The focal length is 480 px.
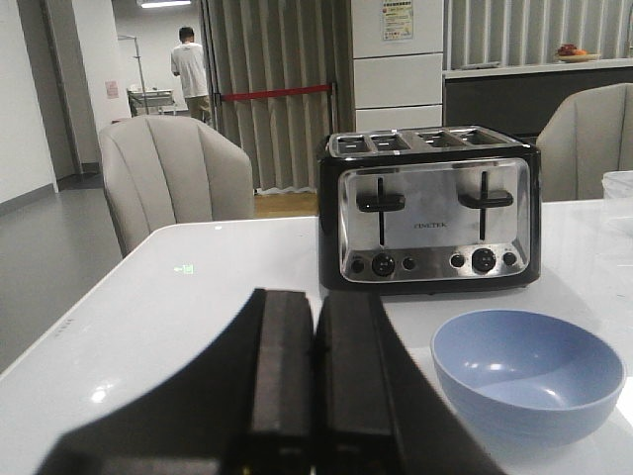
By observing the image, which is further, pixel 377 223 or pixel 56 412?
pixel 377 223

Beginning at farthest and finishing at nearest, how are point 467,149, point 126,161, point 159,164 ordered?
point 159,164 → point 126,161 → point 467,149

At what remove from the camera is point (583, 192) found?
65.33 inches

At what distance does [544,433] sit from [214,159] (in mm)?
1451

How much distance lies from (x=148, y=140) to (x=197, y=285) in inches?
39.94

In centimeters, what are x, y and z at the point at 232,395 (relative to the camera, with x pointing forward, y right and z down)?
(7.5, -1.3, 2.8)

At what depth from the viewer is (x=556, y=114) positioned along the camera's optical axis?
5.412ft

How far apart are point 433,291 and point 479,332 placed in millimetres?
147

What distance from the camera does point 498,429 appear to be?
33.3 cm

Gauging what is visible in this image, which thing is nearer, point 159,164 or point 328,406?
point 328,406

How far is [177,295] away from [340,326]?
57.8 cm

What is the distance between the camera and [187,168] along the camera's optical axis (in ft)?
5.29

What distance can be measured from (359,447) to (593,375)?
1.217 feet

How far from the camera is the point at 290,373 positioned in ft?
0.28

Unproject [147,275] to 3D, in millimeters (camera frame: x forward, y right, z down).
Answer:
(708, -247, 87)

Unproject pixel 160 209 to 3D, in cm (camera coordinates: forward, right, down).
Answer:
(157.5, -50.7, -2.0)

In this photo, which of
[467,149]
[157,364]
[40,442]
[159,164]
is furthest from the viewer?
[159,164]

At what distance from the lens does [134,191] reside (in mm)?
1488

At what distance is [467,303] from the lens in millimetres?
567

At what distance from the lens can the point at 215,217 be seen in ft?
5.58

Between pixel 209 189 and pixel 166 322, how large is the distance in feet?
3.74

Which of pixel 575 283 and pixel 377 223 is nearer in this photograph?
pixel 377 223

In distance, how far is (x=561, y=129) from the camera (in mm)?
1617
